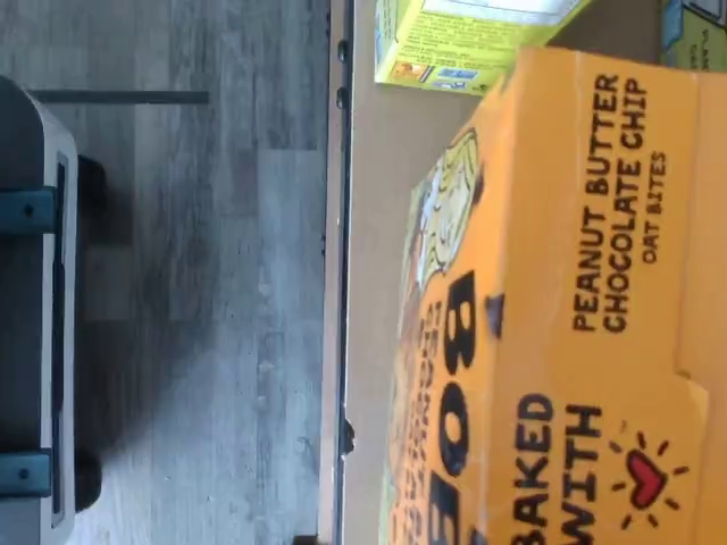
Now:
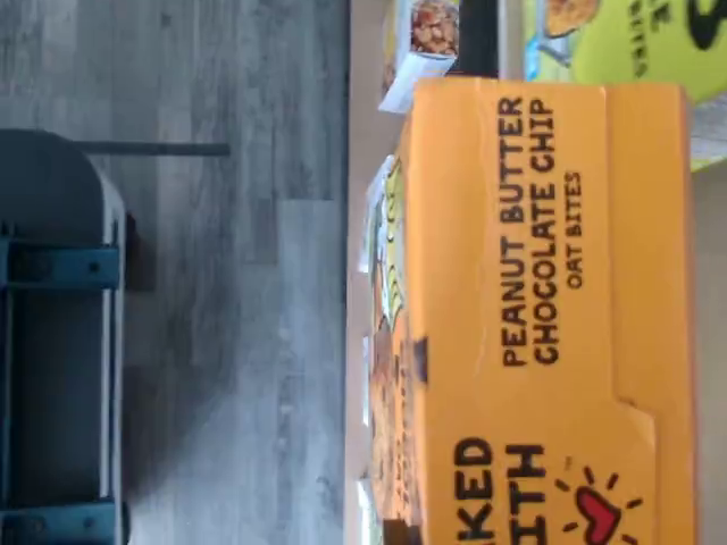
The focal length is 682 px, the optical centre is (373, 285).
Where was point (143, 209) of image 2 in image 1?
[120, 160]
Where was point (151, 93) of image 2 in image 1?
[128, 39]
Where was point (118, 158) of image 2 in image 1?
[94, 106]
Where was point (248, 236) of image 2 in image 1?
[227, 188]
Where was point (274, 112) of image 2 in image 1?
[255, 58]
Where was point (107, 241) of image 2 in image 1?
[49, 183]
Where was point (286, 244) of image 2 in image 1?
[267, 197]
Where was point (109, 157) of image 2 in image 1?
[85, 107]
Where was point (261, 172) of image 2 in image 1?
[241, 120]
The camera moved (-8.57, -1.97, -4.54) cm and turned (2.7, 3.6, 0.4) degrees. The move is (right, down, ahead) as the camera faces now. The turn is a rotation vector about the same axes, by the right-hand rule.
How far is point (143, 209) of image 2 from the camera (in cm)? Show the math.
In image 1: (120, 160)
Lens distortion: small
Without the rotation = (120, 160) rotated by (-2.7, -3.6, -0.4) degrees = (71, 192)
Parallax in x = 71 - 143 = -72 px
Pixels from centre = 71 - 373 = -302 px
Depth = (focal length · move right - pixels from centre · move ahead) / parallax = (682 · (-8.57) - (-302) · (-4.54)) / (-72) = (-5844.74 - 1371.08) / (-72) = -7215.82 / (-72) = 100.2 cm
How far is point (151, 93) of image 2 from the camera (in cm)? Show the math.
In image 1: (128, 39)
Lens distortion: small
Without the rotation = (128, 39) rotated by (-2.7, -3.6, -0.4) degrees = (81, 71)
Parallax in x = 81 - 151 = -70 px
Pixels from centre = 81 - 373 = -292 px
Depth = (focal length · move right - pixels from centre · move ahead) / parallax = (682 · (-8.57) - (-292) · (-4.54)) / (-70) = (-5844.74 - 1325.68) / (-70) = -7170.42 / (-70) = 102.4 cm
